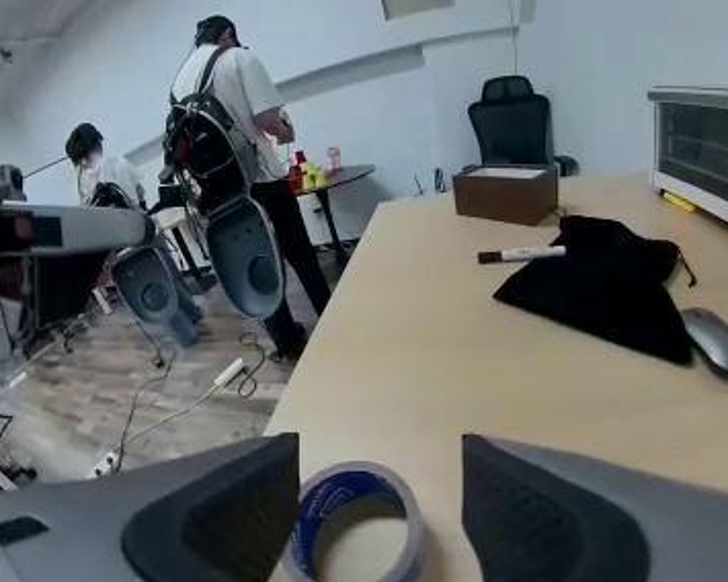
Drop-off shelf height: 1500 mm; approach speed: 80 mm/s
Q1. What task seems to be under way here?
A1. Picking up a roll of tape

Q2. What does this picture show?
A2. A gripper is positioned around a roll of clear tape on a light wooden table, with a black pouch, a marker and a brown box further back and two people in the room behind.

Q3. Where along the depth axis is the point at x=378, y=394, counting from the camera? Give it in m.
A3. 0.31

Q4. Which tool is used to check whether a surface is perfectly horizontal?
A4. A spirit level

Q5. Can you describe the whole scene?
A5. A light wooden table holds a roll of tape between two gripper jaws, along with a black drawstring pouch, a marker, a brown box, a computer mouse and an appliance that looks like a toaster oven. To the left, two people in white tops and dark caps or hair stand with their backs mostly turned, near a small table with red and yellow items on it. A black office chair stands behind the main table, and cables and power strips lie on the wood-look floor.

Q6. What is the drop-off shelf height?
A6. 1500 mm

Q7. How far does the point at x=370, y=433 lie from the point of view of this shot? Give it in m.
A7. 0.27

Q8. For the point at x=126, y=82 and the tape roll @ x=355, y=542, which is farther from the camera?
A8. point at x=126, y=82

Q9. How far off is the point at x=429, y=183 from whoever took this picture? Give it in m.
A9. 2.19

